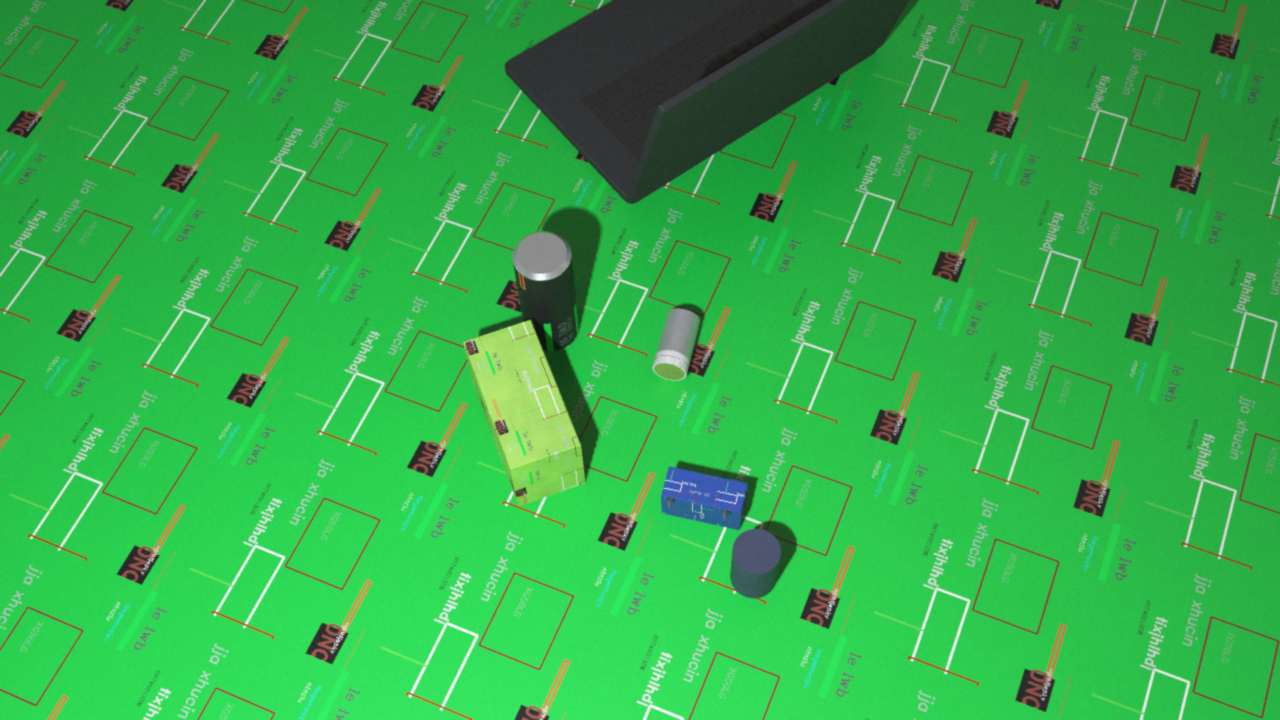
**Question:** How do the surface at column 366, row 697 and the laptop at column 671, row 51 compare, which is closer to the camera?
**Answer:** The surface at column 366, row 697.

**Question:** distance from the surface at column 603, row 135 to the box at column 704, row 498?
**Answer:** 1.4 feet.

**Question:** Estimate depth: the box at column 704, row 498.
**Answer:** 4.3 feet.

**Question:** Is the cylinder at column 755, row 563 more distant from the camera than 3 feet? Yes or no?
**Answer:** Yes.

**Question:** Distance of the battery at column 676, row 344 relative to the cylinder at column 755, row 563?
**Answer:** 0.8 feet.

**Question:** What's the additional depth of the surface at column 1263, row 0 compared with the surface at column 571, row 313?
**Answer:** 0.8 feet.

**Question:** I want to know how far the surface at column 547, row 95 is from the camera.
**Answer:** 5.2 feet.

